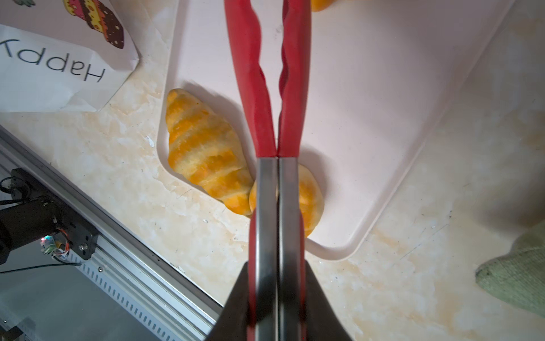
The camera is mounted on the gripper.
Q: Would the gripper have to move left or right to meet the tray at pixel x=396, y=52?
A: right
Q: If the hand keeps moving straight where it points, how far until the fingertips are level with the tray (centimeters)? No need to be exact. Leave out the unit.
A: 13
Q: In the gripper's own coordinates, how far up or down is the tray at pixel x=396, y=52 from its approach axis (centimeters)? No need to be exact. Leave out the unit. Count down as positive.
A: -10
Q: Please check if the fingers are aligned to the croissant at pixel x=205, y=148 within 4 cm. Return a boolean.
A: false
